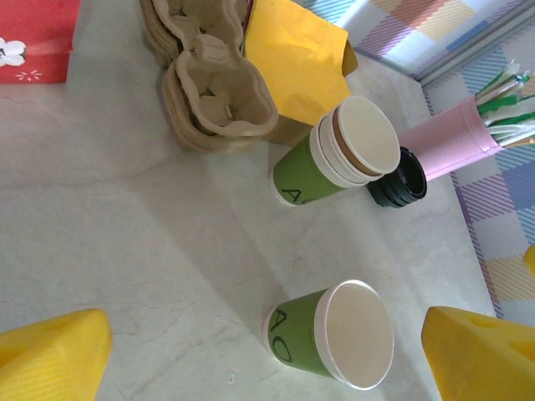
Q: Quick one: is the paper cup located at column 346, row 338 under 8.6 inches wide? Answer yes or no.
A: yes
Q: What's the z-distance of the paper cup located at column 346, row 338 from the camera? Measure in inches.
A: The camera is 12.5 inches from the paper cup located at column 346, row 338.
